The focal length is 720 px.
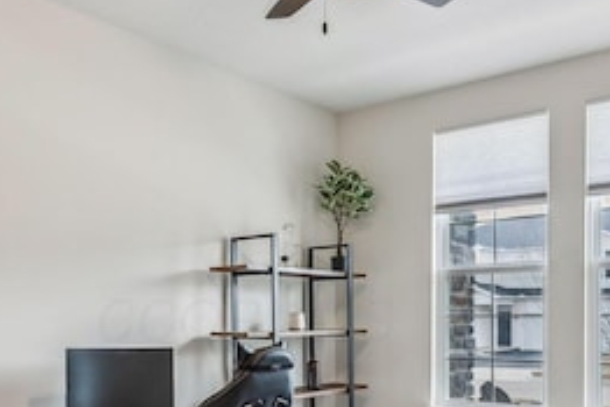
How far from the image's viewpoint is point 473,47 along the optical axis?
407 centimetres

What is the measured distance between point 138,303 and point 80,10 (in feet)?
4.68

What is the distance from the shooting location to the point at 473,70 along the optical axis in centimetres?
444

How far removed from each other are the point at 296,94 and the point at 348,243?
3.43 ft

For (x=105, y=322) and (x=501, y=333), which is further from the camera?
(x=501, y=333)

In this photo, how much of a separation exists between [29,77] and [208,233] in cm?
130

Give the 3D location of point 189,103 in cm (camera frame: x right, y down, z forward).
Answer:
(-65, -53, 406)

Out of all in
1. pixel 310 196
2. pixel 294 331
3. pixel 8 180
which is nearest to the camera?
pixel 8 180

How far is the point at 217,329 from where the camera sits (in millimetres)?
4036

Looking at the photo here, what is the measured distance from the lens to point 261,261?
4386 mm

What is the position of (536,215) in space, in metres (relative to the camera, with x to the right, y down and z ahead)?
(1.33, 0.09, 4.35)

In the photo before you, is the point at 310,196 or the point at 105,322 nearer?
the point at 105,322

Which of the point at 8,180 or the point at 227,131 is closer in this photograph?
the point at 8,180

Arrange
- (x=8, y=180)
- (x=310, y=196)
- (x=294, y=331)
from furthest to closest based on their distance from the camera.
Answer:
1. (x=310, y=196)
2. (x=294, y=331)
3. (x=8, y=180)

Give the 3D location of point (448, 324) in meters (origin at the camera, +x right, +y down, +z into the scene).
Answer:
(0.90, 0.78, 4.57)

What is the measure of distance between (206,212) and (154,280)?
0.55 m

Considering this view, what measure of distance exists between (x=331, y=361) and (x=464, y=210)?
4.33ft

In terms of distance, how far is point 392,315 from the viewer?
4710mm

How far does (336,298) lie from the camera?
494 cm

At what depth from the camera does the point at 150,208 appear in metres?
3.74

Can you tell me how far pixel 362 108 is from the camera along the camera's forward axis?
511 centimetres

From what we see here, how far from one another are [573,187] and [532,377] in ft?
3.63

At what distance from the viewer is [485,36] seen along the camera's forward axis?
3.91 meters
